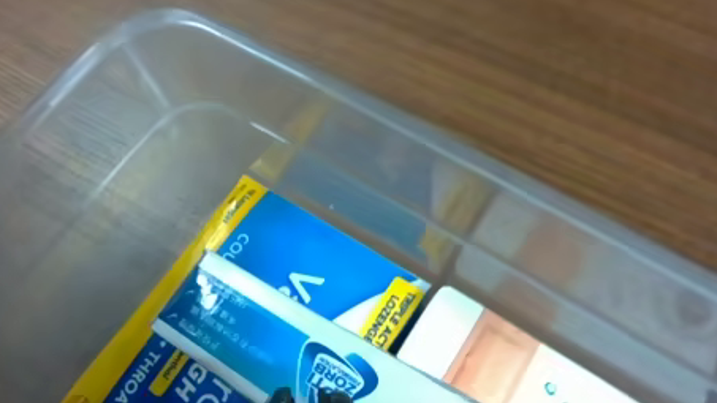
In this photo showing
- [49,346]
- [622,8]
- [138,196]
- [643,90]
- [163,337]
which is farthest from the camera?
[622,8]

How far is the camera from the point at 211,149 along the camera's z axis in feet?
0.779

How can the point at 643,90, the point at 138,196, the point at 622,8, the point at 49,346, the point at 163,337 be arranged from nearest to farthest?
the point at 163,337, the point at 49,346, the point at 138,196, the point at 643,90, the point at 622,8

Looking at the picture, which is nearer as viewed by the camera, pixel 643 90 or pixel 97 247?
pixel 97 247

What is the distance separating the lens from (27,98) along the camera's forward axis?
0.249 m

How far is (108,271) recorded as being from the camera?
210 millimetres

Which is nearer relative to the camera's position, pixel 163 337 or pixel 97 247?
pixel 163 337

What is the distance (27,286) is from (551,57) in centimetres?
26.5

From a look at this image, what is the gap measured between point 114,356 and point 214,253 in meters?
0.046

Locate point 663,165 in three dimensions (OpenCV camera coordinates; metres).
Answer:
(0.135, -0.016, 0.238)

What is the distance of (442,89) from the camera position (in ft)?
0.835

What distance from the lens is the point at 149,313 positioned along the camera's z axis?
166 mm

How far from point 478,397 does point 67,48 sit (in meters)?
0.262

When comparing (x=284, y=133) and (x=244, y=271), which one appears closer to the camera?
(x=244, y=271)

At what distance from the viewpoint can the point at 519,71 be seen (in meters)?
0.260

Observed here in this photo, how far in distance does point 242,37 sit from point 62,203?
122 mm

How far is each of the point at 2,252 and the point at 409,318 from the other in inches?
7.10

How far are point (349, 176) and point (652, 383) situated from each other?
14.4 cm

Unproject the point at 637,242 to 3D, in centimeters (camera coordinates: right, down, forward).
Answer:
(11.5, 1.7, 22.1)

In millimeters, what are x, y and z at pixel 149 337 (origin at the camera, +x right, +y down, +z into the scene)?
(-69, 45, 162)

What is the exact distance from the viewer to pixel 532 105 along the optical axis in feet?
0.825

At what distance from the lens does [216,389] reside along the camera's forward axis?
0.155 metres

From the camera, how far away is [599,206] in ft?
0.748
